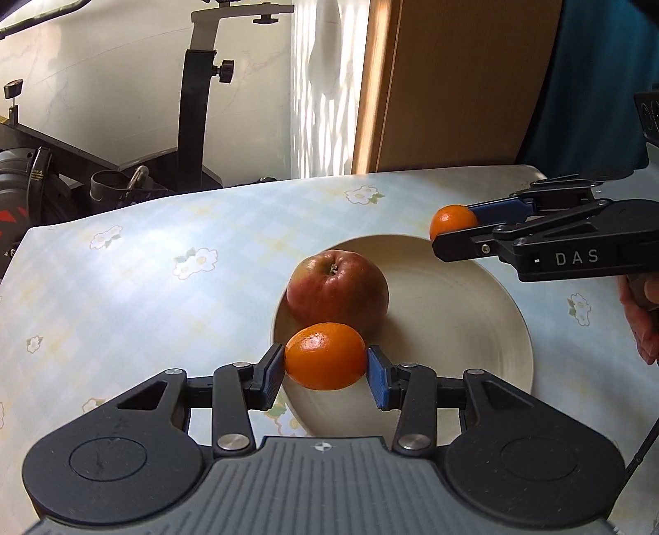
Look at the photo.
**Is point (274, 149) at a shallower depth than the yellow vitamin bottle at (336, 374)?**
I can't find the yellow vitamin bottle in this picture.

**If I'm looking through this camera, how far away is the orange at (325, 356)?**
Roughly 13.8 cm.

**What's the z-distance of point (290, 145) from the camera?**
Its depth is about 98.0 cm.

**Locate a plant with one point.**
I can't see the plant here.

